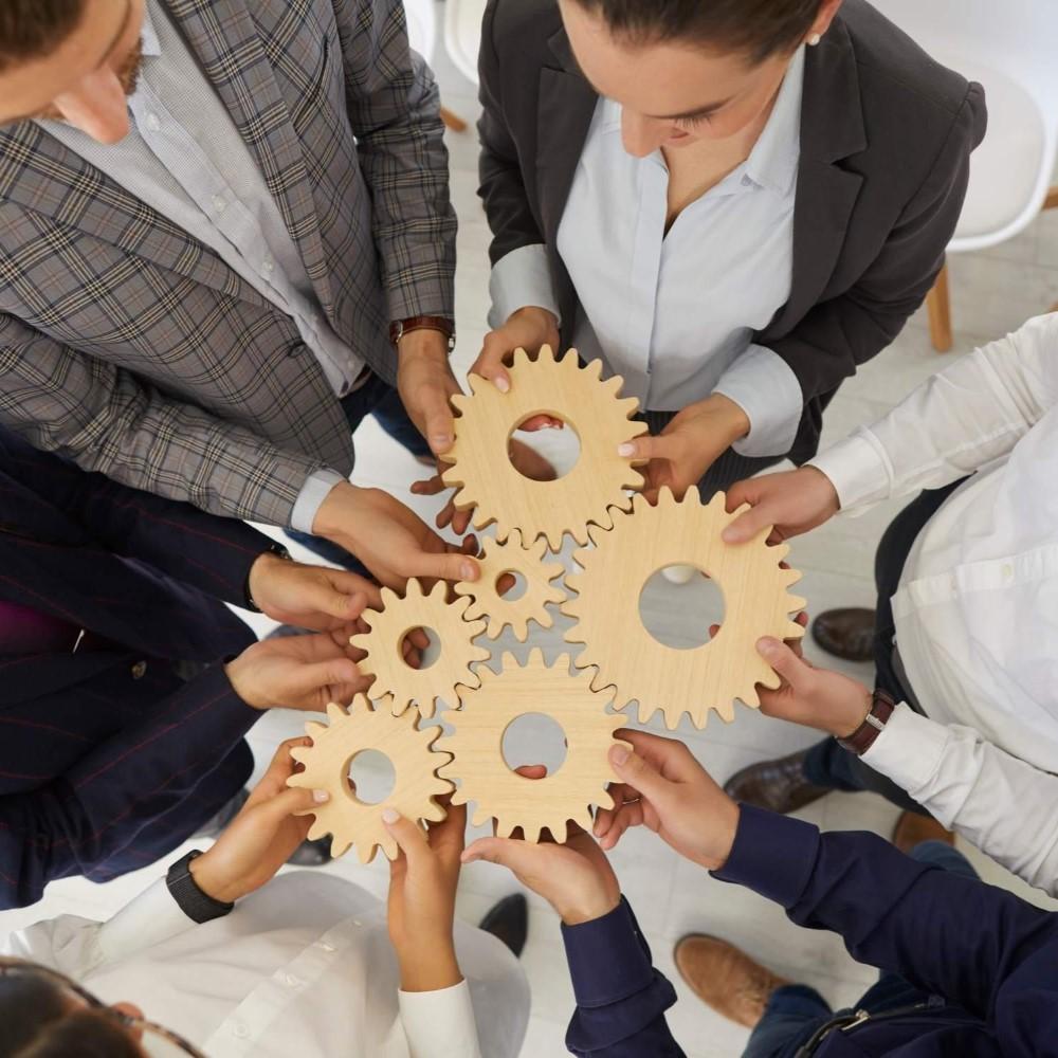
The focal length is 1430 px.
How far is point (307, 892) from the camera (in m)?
1.74
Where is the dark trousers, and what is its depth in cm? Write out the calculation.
Pixel: (887, 672)
Edge pixels: (852, 789), (925, 491)
Span in pixels = sqrt((925 - 852)^2 + (789 - 491)^2) = 307 px
Real span: about 41.0 cm
Distance from the camera = focal length * real span / span in pixels = 1430 * 41.0 / 307 = 191.0 cm
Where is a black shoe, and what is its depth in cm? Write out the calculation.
Pixel: (509, 922)
Edge pixels: (507, 896), (515, 954)
Span in pixels = sqrt((515 - 507)^2 + (954 - 896)^2) = 59 px
Real span: about 9.2 cm
Distance from the camera = focal length * real span / span in pixels = 1430 * 9.2 / 59 = 223.0 cm
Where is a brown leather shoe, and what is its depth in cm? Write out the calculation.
Pixel: (726, 978)
Edge pixels: (677, 944), (765, 1006)
Span in pixels = sqrt((765 - 677)^2 + (1006 - 944)^2) = 108 px
Real span: about 16.4 cm
Distance from the camera = focal length * real span / span in pixels = 1430 * 16.4 / 108 = 217.1 cm
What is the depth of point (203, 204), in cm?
158.0
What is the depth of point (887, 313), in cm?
177.0
